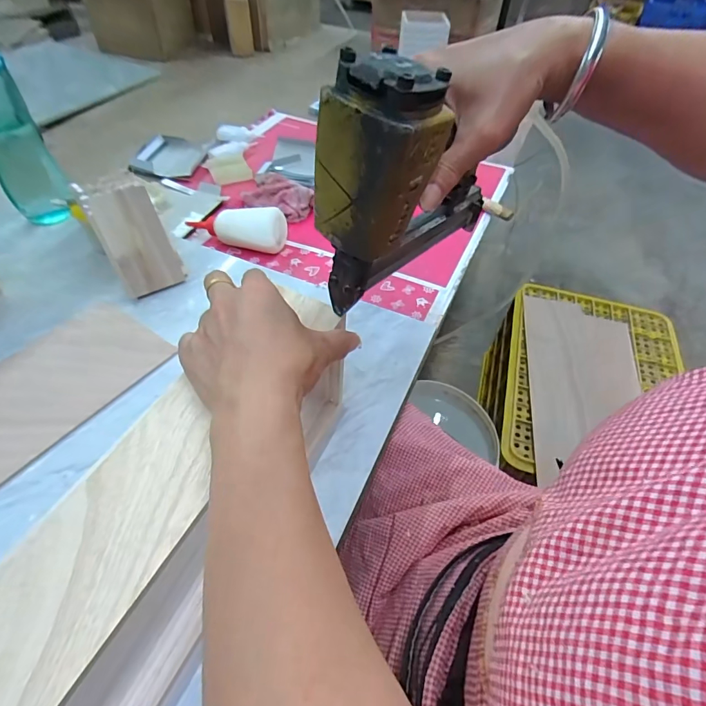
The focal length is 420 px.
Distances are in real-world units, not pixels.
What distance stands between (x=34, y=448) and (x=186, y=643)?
244 millimetres

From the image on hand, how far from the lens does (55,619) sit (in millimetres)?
204

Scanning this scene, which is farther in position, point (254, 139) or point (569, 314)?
point (569, 314)

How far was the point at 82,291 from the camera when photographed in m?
0.551

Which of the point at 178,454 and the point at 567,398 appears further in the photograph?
the point at 567,398

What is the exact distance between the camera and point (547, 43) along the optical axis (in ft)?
0.853

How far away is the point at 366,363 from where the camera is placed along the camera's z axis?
49.3 centimetres

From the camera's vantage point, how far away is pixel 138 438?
0.868 ft

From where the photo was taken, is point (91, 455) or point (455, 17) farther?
point (455, 17)

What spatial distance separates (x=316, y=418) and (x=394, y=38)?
1283mm

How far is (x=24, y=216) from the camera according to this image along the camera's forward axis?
63.5 cm

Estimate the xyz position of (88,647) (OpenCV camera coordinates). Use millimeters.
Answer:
(-124, 138, 197)

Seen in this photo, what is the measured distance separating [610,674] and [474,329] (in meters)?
1.475

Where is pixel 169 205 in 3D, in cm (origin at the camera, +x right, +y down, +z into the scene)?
(-32.1, -25.8, 73.4)

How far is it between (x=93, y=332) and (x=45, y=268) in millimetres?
166

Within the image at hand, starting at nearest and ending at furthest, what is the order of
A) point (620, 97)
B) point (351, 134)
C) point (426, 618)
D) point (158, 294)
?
point (351, 134)
point (620, 97)
point (426, 618)
point (158, 294)

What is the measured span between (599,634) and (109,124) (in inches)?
44.28

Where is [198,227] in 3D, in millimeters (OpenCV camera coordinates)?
(-247, -200, 670)

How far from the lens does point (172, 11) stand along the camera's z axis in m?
1.188

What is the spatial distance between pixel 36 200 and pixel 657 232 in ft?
7.612

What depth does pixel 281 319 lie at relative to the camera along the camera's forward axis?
27.1 cm

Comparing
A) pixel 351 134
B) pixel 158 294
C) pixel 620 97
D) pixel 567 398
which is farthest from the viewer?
pixel 567 398

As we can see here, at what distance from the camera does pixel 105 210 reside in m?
0.507
